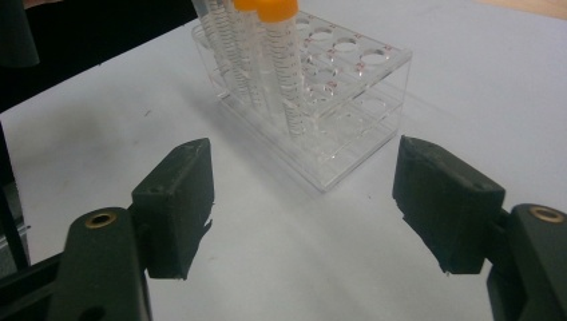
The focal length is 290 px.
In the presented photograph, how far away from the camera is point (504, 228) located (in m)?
0.07

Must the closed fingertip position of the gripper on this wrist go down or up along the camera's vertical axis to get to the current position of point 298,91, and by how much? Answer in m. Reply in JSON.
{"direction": "up", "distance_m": 0.048}

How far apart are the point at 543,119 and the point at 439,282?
0.510 feet

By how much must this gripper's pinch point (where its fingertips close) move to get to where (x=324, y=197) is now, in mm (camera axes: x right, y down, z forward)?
(20, 19, 92)

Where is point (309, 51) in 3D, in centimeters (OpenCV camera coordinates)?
(1.8, -7.4, 19.7)

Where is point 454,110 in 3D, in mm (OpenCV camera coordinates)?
(139, -41, 235)

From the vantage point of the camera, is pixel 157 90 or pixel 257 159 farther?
pixel 157 90

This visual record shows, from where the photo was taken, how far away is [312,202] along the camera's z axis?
0.20 metres

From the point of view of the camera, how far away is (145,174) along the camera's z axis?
24.4cm

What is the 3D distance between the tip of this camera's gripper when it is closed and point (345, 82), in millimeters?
83

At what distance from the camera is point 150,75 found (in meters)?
0.34

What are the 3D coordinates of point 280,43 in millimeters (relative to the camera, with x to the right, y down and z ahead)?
(-2, -61, 152)

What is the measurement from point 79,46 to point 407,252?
22.46 inches

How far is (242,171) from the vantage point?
23.0 cm

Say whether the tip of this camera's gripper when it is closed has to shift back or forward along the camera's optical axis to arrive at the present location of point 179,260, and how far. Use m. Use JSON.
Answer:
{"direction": "back", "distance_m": 0.039}

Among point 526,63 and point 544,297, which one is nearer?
point 544,297

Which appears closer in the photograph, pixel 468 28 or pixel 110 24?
pixel 468 28

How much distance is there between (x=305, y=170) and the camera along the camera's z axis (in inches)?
8.69

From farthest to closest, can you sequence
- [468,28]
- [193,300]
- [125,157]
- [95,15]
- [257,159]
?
[95,15] → [468,28] → [125,157] → [257,159] → [193,300]

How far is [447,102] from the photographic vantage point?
0.792 ft

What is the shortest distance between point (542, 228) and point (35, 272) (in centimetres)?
10.8

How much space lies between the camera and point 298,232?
19.1cm

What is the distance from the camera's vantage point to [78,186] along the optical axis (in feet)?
0.81

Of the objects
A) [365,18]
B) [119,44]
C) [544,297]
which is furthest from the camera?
[119,44]

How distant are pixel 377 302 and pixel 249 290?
0.241ft

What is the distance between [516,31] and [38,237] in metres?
0.46

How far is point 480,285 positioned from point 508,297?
114mm
